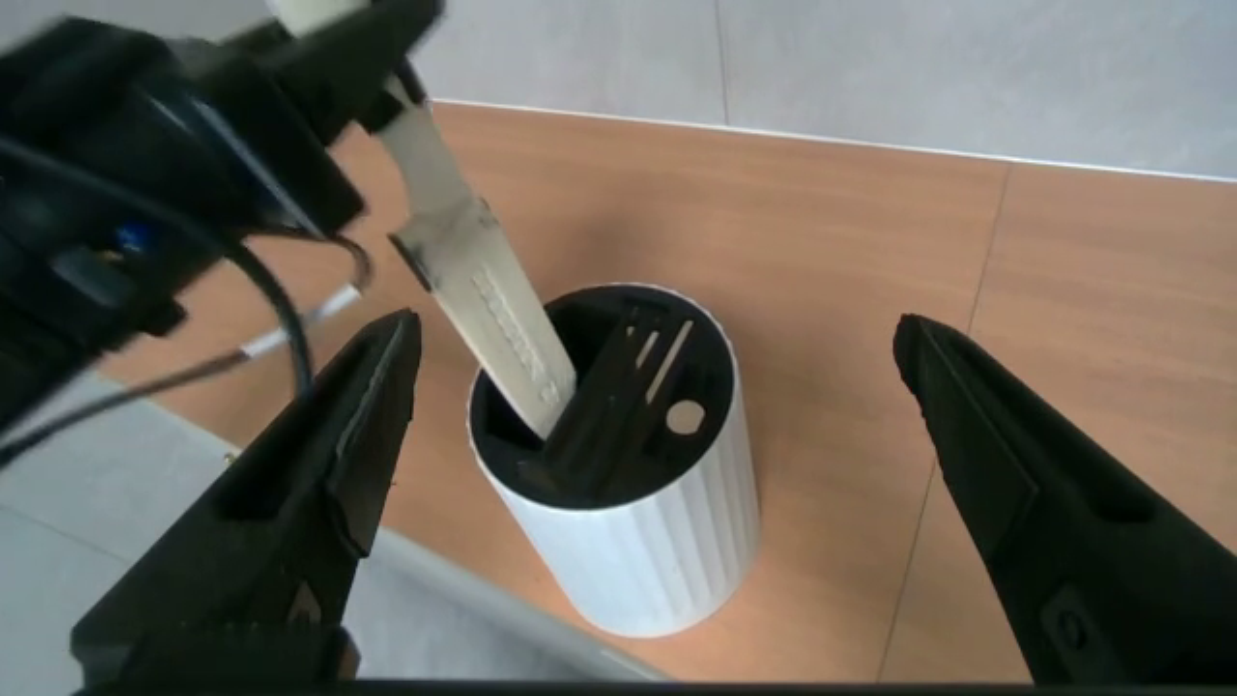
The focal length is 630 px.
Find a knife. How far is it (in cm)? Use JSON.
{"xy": [484, 300], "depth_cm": 29.7}
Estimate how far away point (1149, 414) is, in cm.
47.1
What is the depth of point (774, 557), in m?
0.464
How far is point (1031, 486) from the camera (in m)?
0.087
